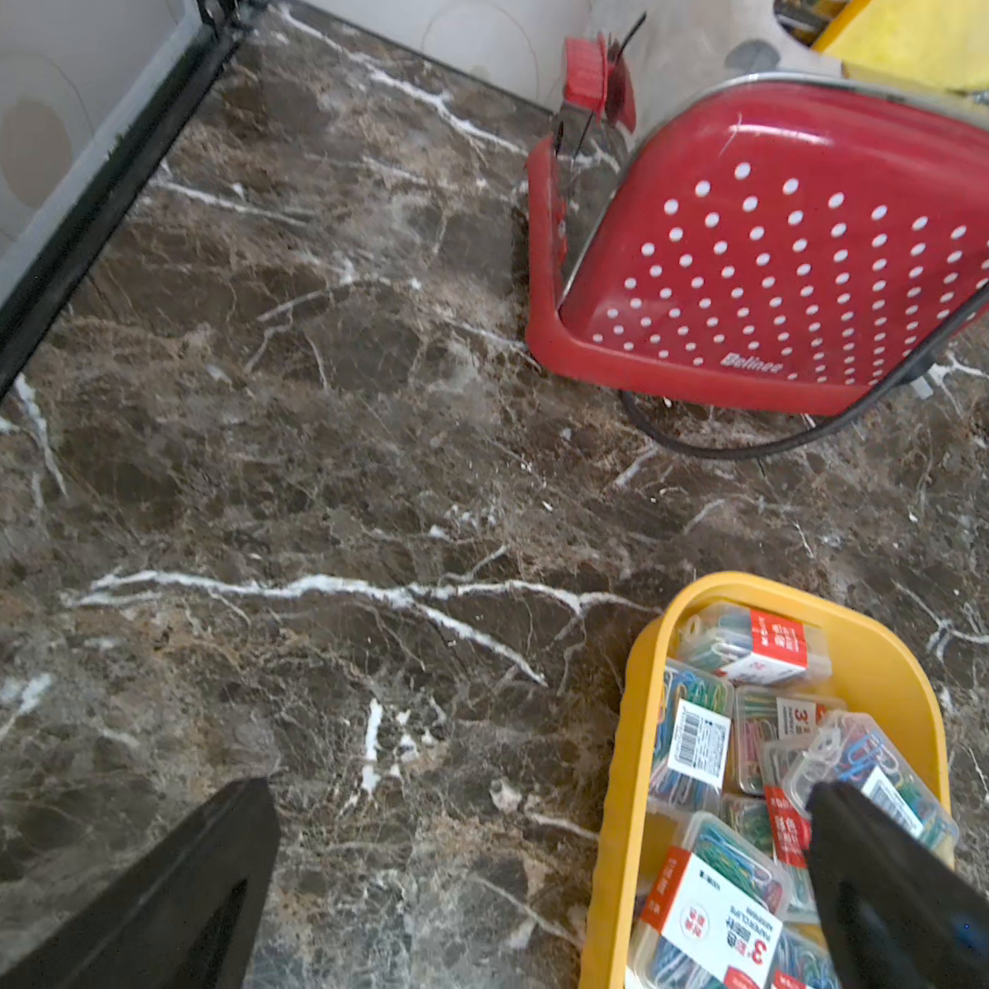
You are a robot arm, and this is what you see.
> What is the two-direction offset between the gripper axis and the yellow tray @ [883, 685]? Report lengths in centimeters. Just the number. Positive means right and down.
[19.2, 13.9]
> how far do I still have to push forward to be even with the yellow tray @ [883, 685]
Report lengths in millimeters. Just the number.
167
